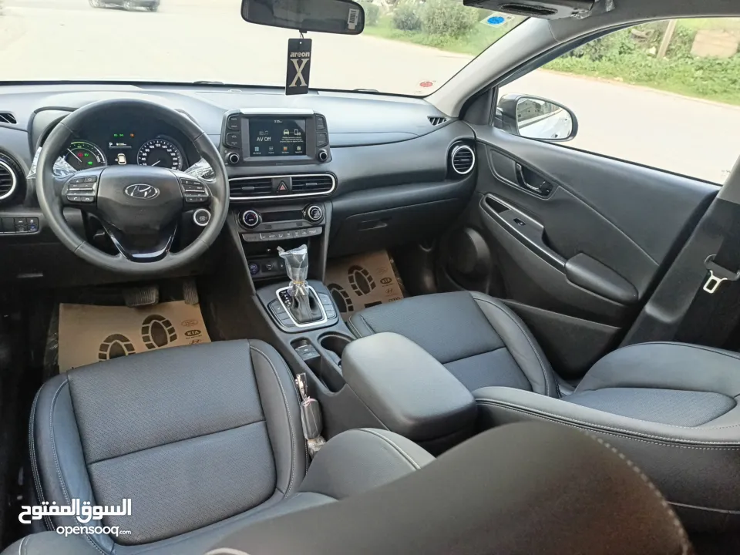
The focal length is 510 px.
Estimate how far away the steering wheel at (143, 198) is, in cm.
111.7
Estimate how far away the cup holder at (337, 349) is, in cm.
129.0
